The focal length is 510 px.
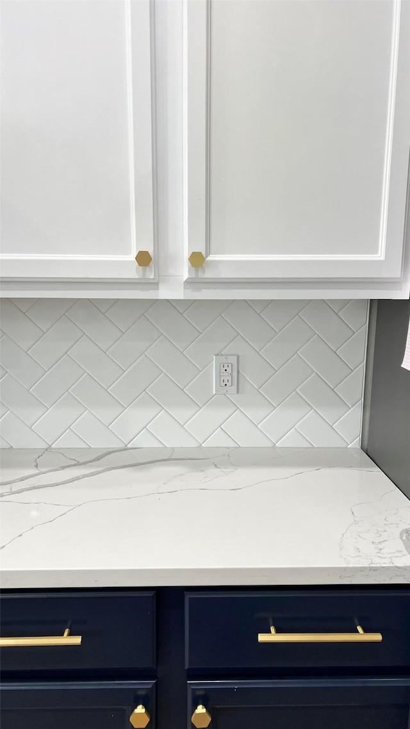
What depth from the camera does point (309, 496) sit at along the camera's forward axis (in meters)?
1.20

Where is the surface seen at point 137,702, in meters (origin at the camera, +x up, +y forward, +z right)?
(-0.63, 0.96, -0.13)

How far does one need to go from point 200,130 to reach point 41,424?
3.01 feet

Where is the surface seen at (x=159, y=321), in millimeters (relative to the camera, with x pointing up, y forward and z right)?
(121, 1450, -129)

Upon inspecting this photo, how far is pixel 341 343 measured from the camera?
147cm

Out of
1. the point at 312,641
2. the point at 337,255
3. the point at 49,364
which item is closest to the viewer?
the point at 312,641

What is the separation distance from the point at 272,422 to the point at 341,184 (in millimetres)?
693

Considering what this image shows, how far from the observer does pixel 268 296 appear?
3.78ft

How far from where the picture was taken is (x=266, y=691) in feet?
3.12

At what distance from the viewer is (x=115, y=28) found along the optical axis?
3.36ft

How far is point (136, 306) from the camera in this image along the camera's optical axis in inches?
56.8

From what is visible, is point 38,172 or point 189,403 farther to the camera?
point 189,403

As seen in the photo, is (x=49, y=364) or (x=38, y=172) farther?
(x=49, y=364)

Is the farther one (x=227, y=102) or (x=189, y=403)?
(x=189, y=403)

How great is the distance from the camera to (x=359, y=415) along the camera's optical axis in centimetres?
150

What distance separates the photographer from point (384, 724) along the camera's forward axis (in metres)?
0.98

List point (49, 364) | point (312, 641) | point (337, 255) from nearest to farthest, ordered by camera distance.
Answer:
point (312, 641)
point (337, 255)
point (49, 364)

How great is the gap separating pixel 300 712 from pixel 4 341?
1150 mm

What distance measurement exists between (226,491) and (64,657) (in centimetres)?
48

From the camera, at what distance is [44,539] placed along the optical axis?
39.7 inches

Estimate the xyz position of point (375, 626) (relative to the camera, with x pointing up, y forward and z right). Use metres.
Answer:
(-0.49, 0.95, 0.32)

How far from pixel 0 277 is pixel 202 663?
2.91 ft

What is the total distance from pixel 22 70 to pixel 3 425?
916 millimetres
